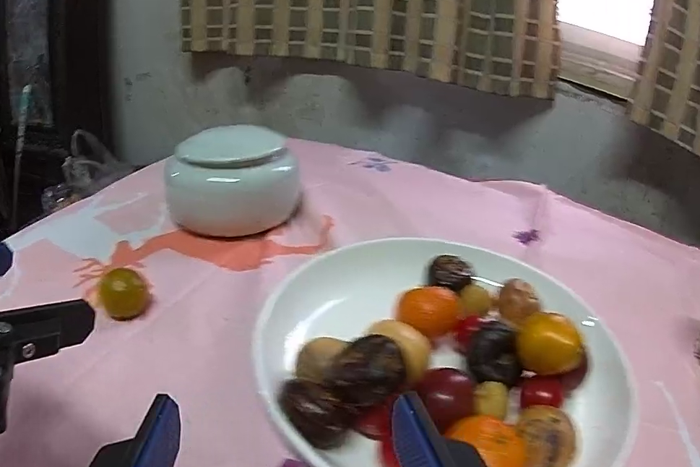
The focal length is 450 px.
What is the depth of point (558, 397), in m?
0.224
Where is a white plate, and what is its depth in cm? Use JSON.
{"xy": [349, 289], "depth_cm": 34.1}
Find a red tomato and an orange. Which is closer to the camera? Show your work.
Red tomato: pixel (541, 390), depth ≈ 22.8 cm
Orange: pixel (433, 311), depth ≈ 27.7 cm
Depths: 22.8 < 27.7
Closer to the camera: red tomato
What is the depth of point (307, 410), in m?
0.213
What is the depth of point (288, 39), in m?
0.950
